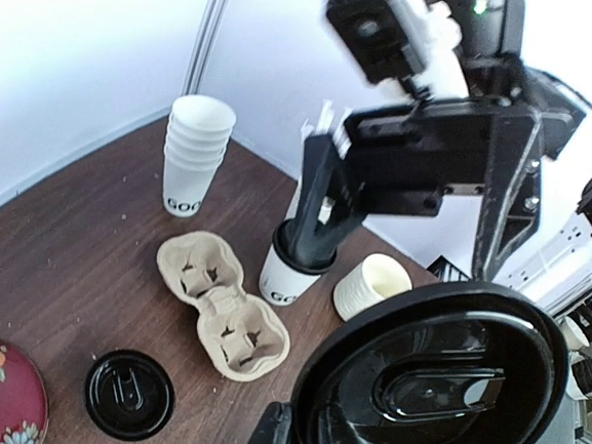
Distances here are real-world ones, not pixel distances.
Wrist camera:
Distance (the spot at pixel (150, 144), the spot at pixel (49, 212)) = 24.8 centimeters
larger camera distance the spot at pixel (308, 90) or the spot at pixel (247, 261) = The spot at pixel (308, 90)
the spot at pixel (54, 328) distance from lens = 33.6 centimeters
